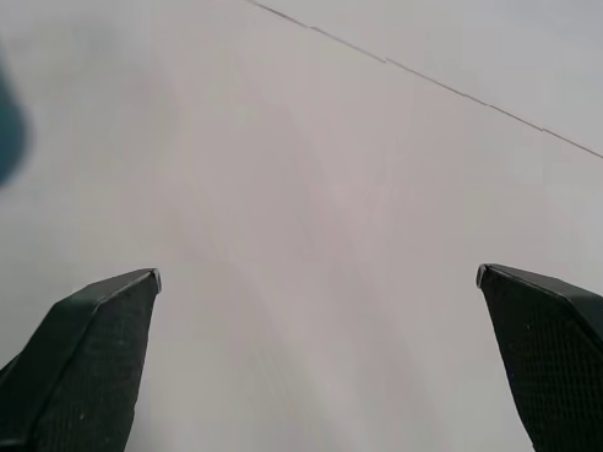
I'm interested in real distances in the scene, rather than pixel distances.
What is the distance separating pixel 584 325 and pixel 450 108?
0.750ft

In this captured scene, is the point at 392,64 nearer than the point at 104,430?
No

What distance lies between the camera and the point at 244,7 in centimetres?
30.5

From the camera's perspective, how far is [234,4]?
0.306 metres

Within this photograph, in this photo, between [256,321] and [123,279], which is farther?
[256,321]

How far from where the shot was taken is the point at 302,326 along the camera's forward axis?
0.191 meters

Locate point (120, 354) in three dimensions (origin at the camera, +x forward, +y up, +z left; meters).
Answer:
(0.080, -0.021, 0.030)

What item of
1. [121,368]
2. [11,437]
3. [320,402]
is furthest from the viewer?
[320,402]

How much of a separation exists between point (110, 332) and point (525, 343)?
7.0cm

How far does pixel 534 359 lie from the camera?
0.080 metres

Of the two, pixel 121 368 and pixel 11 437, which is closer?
pixel 11 437

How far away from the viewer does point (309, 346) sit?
187 mm

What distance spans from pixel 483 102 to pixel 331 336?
175 mm

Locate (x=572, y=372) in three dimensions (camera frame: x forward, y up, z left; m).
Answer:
(0.069, -0.022, -0.040)

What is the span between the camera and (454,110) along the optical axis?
276 mm

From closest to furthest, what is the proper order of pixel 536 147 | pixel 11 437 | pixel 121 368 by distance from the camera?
pixel 11 437 < pixel 121 368 < pixel 536 147

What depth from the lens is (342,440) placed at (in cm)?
16.9

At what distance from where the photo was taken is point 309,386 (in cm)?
17.8

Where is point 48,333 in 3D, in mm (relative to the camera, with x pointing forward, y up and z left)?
(67, -15, 36)

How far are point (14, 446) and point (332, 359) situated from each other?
141 mm

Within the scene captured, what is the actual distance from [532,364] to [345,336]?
0.113m

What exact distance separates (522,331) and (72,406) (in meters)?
0.073

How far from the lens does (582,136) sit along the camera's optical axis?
27.6cm
